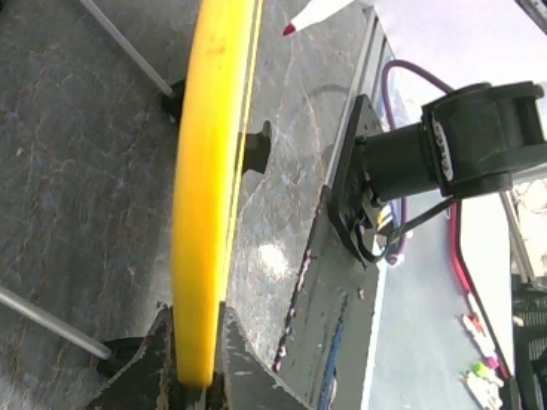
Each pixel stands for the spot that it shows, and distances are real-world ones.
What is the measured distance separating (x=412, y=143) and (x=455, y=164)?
47mm

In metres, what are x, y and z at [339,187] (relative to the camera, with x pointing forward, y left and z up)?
(0.503, -0.054, 0.014)

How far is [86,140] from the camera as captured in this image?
25.3cm

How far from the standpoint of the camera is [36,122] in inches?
9.03

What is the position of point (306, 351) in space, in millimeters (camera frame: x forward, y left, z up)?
(391, -22, -99)

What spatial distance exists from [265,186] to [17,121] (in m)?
0.20

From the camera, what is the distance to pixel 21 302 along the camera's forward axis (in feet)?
0.66

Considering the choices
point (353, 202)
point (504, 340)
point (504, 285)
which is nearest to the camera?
point (353, 202)

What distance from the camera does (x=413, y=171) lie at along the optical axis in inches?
20.59

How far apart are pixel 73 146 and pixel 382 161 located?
342mm

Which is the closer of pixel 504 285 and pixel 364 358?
pixel 364 358

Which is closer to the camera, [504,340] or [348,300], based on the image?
[348,300]

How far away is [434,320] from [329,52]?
0.33m

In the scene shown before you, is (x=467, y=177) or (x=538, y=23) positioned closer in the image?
(x=538, y=23)

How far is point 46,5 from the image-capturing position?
251 millimetres

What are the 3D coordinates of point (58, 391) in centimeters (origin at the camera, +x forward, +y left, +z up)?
(20.6, 8.0, -7.0)

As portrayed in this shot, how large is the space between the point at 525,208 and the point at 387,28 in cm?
90.2

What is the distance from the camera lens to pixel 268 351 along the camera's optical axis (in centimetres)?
34.8

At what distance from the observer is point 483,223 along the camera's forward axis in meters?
1.09

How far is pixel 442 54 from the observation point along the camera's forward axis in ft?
2.74

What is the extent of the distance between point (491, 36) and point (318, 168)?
0.43m

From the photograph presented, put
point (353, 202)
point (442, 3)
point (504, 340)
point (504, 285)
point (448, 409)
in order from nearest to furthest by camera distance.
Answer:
point (353, 202) → point (448, 409) → point (442, 3) → point (504, 340) → point (504, 285)

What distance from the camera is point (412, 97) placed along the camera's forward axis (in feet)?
2.81
